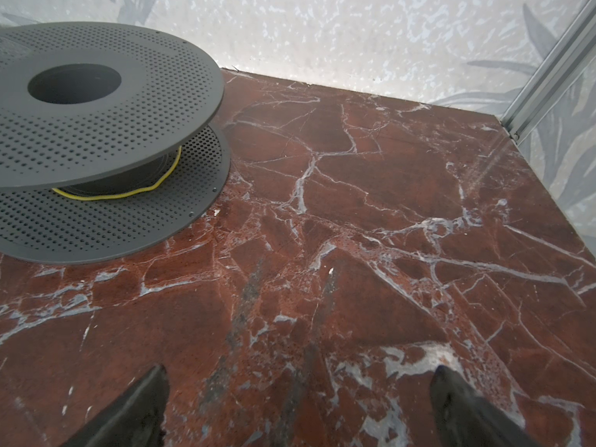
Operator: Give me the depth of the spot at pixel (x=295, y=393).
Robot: 0.147 meters
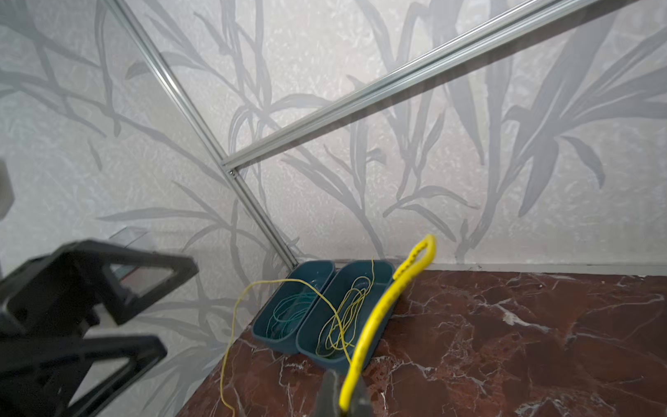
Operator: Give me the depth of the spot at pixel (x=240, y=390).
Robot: 0.621 meters
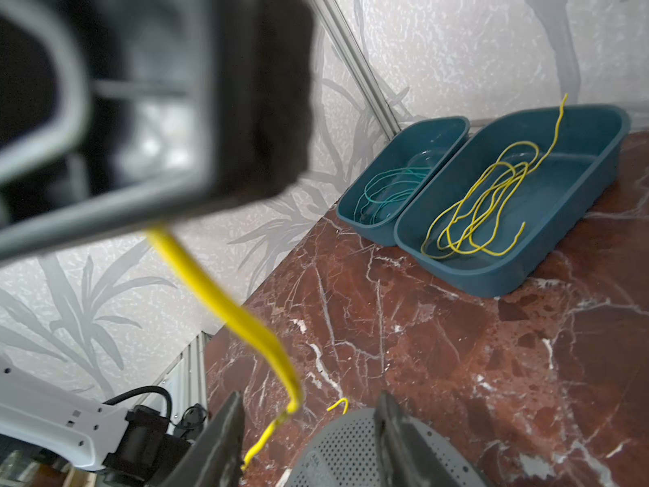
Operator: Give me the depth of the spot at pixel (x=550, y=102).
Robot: 0.449 meters
